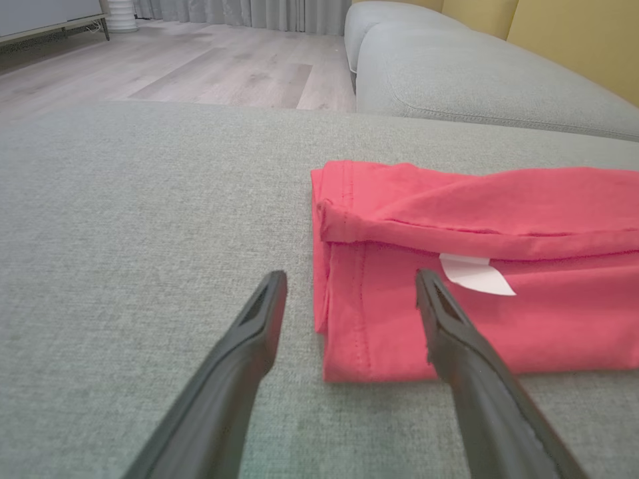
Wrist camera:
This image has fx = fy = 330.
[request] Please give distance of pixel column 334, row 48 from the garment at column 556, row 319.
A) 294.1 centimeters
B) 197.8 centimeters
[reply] A)
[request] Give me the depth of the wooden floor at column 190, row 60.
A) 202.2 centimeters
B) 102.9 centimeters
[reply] A)
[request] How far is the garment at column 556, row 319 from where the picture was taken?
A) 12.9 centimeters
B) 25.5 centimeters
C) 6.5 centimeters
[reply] A)
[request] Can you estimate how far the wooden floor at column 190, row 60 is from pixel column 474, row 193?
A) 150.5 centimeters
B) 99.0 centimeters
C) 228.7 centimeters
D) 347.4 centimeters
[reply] C)
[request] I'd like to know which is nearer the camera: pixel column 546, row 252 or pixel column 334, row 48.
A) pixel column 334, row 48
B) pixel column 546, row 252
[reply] B)
